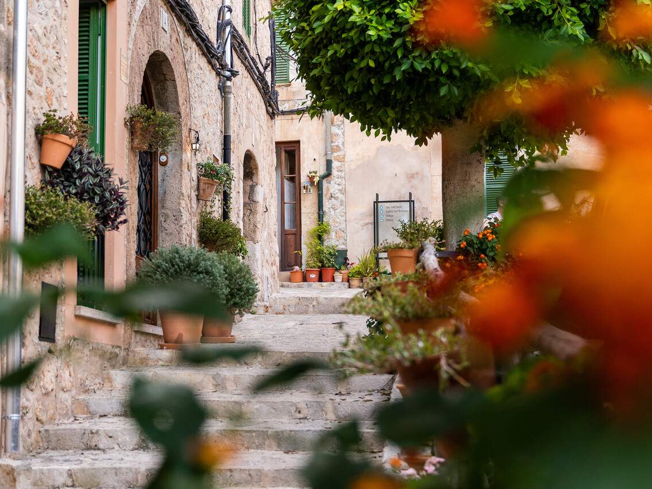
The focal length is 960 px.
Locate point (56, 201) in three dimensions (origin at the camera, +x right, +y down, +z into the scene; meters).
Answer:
(-1.53, -0.25, 5.43)

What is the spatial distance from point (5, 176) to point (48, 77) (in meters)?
0.86

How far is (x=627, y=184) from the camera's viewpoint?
42cm

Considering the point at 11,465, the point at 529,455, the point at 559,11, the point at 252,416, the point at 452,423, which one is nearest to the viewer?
the point at 529,455

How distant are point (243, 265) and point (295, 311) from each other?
4.04 m

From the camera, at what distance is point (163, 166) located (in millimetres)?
8769

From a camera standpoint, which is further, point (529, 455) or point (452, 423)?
point (452, 423)

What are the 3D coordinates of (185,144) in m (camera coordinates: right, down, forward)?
(-1.30, -0.92, 8.86)

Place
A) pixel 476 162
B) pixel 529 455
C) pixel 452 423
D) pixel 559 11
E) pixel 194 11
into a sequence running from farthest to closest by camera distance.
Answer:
1. pixel 194 11
2. pixel 476 162
3. pixel 559 11
4. pixel 452 423
5. pixel 529 455

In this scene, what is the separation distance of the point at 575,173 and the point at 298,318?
10.6 metres

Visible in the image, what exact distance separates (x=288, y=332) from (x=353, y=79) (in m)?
3.22

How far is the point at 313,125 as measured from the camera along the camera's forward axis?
57.2ft

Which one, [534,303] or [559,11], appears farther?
[559,11]

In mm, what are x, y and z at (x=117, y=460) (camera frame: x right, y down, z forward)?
(-1127, 1163, 5192)

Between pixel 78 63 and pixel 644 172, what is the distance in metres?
6.81

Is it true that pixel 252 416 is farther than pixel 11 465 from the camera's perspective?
No

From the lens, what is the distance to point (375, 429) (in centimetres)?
54

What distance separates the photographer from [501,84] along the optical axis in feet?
2.30

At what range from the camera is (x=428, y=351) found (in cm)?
102

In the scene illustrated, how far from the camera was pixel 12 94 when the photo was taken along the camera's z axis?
539cm

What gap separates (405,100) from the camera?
6860 mm

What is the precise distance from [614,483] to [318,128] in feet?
56.5

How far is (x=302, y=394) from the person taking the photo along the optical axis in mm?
6013
